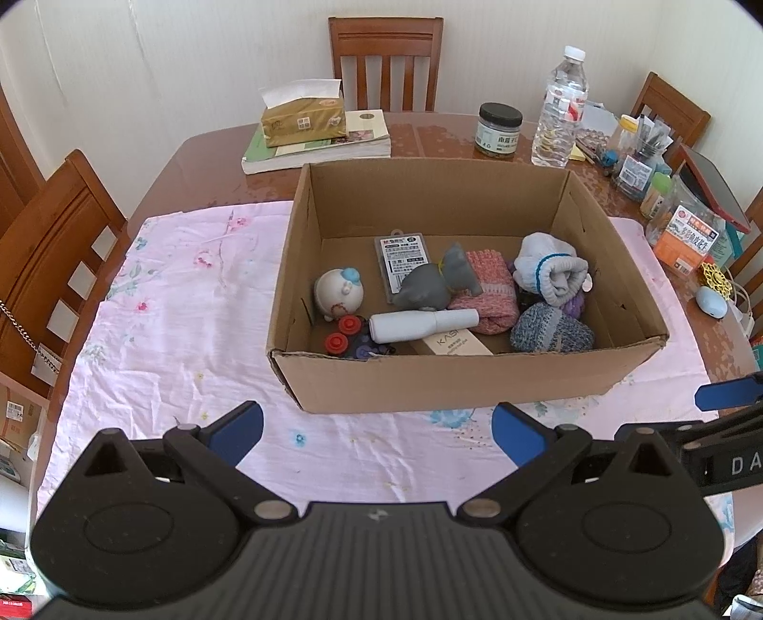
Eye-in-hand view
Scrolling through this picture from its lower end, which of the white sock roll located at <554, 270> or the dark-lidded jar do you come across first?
The white sock roll.

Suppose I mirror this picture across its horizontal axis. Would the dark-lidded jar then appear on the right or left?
Right.

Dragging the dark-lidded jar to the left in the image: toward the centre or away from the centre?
Toward the centre.

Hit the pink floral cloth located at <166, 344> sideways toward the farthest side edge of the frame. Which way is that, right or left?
Right.

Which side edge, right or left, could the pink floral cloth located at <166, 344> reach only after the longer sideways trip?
Right.

